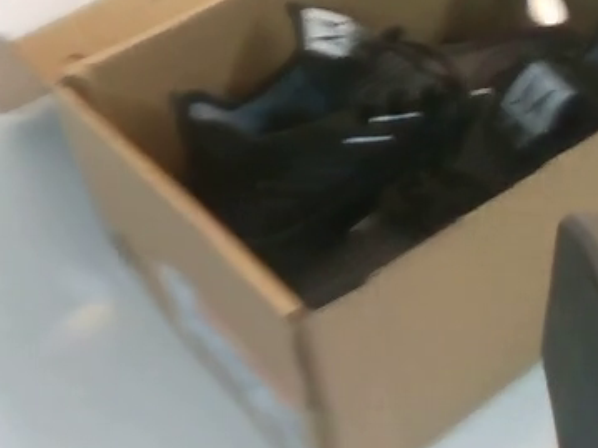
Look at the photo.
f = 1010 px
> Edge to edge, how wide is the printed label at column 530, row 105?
roughly 3.3 centimetres
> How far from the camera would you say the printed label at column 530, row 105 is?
roughly 46.1 centimetres
